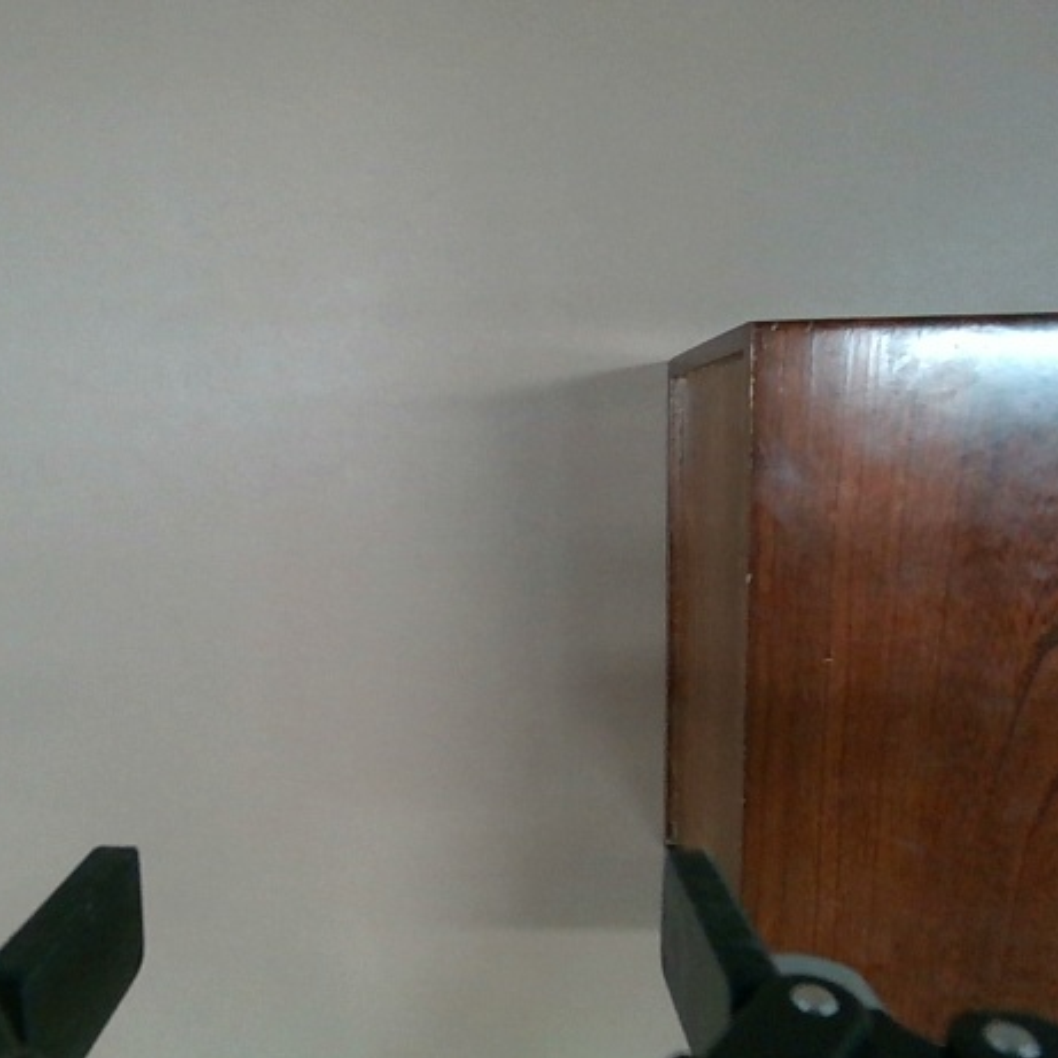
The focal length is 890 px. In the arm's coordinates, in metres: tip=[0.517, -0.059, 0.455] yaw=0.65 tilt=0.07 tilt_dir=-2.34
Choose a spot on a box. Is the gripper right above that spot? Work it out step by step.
Box: at (958, 664)
Going straight down, the gripper lands at: (488, 584)
Offset right in the image ≈ 0.219 m
Offset up in the image ≈ -0.012 m
Image right, in the arm's axes = (cos(yaw), sin(yaw)) = (cos(0.65), sin(0.65)) = (0.796, 0.605)
Image up, in the arm's axes = (-sin(yaw), cos(yaw)) = (-0.605, 0.796)
Move = offset right * image right + offset up * image up = 0.219 * (0.796, 0.605) + (-0.012) * (-0.605, 0.796) = (0.182, 0.123) m
New position = tip + move = (0.517, -0.059) + (0.182, 0.123) = (0.699, 0.064) m
Distance to move = sqrt(0.182^2 + 0.123^2) = 0.220 m
Lined up (within 0.02 m)? 0.220 >= 0.02, so no
